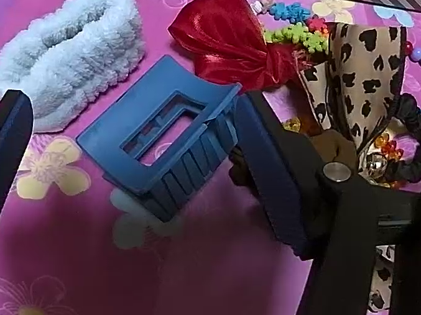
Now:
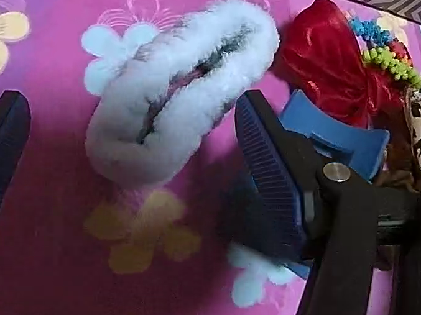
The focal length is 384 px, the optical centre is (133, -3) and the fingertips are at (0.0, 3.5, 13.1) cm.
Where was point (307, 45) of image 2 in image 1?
[194, 24]
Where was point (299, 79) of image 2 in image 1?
[192, 55]
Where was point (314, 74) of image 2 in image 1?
[208, 50]
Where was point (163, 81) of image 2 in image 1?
[38, 42]
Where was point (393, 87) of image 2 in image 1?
[308, 60]
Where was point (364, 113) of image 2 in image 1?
[259, 82]
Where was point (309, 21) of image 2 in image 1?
[202, 5]
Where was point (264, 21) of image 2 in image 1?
out of view
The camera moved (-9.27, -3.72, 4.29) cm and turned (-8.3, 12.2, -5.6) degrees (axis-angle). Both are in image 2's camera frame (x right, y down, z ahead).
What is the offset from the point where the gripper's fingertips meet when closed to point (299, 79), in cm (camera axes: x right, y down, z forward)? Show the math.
Match in image 1: (192, 55)
Lens distortion: significant, but it mostly cancels in the depth
Corrected for the turn = (192, 55) rotated by (8.3, -12.2, 5.6) degrees = (106, 0)
Parallax in x = 106 - 299 = -193 px
Pixels from centre = 106 - 133 = -27 px
Depth = (focal length × move right - pixels from centre × move ahead) / parallax = (384 × (-9.27) - (-27) × 4.29) / (-193) = (-3559.68 - (-115.83)) / (-193) = -3443.85 / (-193) = 17.8 cm
Right of the camera ≈ 8.4 cm
Down from the camera ≈ 4.2 cm
Offset = (right, down, depth) - fingertips = (8.4, 4.2, 17.8) - (0.0, 3.5, 13.1) = (8.4, 0.7, 4.7) cm
Would the fingertips close on that exact spot? no
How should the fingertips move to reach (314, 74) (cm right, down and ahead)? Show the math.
Match in image 1: (208, 50)
Lens distortion: too large to triangulate
Depth ≈ 16.4 cm
Right of the camera ≈ 8.6 cm
Down from the camera ≈ 3.6 cm
Offset = (right, down, depth) - fingertips = (8.6, 3.6, 16.4) - (0.0, 3.5, 13.1) = (8.6, 0.1, 3.3) cm
Would the fingertips close on that exact spot? no
